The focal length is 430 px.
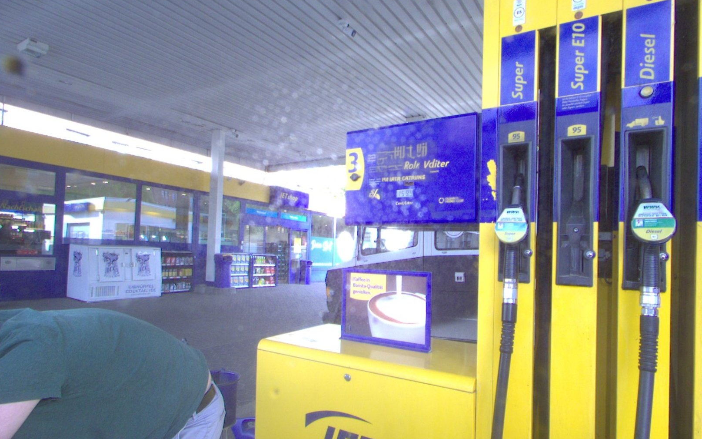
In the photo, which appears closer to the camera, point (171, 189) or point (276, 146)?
point (171, 189)

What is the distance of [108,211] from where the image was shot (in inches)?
592

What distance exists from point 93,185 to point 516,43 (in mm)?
13599

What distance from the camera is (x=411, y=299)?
569 cm

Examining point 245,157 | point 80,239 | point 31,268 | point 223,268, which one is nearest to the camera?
point 31,268

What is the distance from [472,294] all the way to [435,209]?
400 cm

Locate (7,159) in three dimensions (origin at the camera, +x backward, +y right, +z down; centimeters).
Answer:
(-870, -714, -121)

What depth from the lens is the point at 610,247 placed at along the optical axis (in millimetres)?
1027

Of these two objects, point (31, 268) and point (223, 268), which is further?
point (223, 268)

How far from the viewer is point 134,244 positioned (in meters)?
11.0

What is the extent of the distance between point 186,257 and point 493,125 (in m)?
11.6

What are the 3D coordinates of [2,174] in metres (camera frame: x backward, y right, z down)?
(-10.76, -8.97, -1.12)

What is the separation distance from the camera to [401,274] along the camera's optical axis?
578cm

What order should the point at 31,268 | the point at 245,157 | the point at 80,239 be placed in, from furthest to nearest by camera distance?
the point at 245,157 → the point at 80,239 → the point at 31,268

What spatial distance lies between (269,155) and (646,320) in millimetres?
13174

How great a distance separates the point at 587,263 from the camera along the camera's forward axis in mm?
1327

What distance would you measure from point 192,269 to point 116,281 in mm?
2559

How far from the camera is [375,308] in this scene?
19.3 ft

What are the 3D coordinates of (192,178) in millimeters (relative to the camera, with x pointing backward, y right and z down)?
(-12534, -4684, -1146)

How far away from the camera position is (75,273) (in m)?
9.42

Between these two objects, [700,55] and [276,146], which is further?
[276,146]

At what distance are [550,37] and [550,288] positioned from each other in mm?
4190

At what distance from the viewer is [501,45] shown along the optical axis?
1201 millimetres
